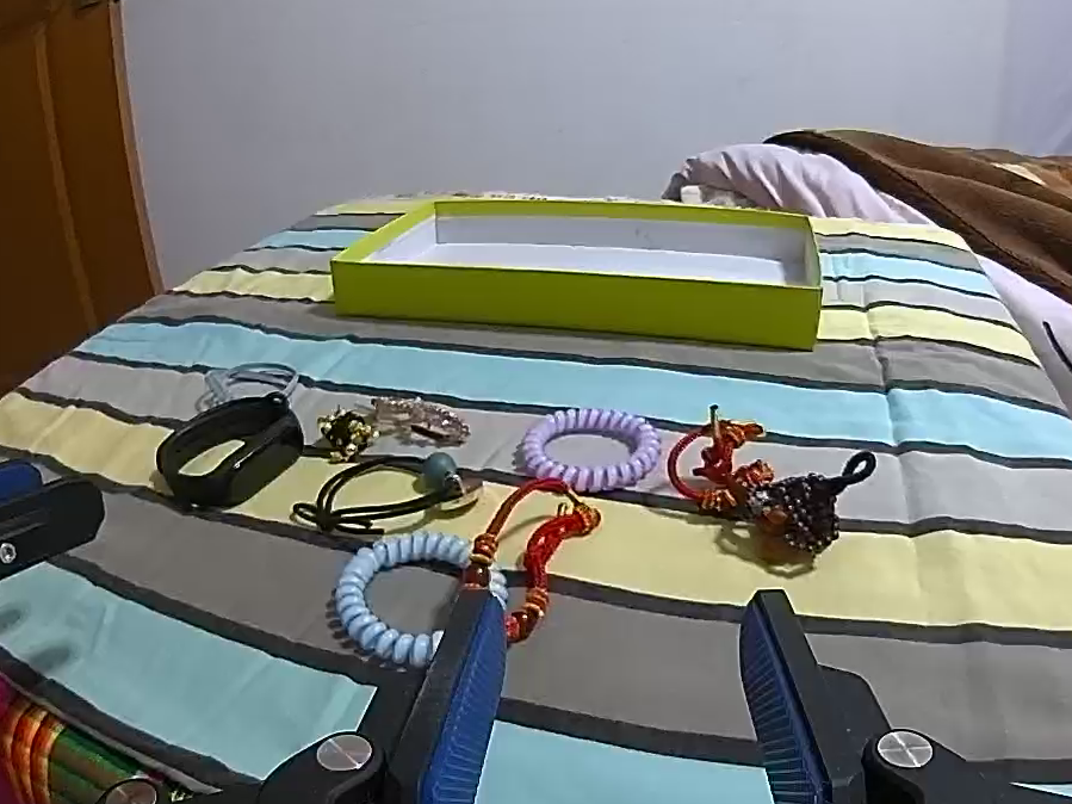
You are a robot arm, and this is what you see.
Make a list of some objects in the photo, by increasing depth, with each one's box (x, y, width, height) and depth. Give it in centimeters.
light blue coil bracelet: [334, 531, 174, 136]; 19.5 cm
red braided bracelet: [461, 478, 140, 165]; 24.6 cm
black cord bracelet: [291, 452, 190, 84]; 26.9 cm
black cord bracelet: [156, 394, 148, 114]; 27.7 cm
purple coil bracelet: [519, 409, 143, 85]; 29.1 cm
green box tray: [330, 198, 492, 152]; 47.3 cm

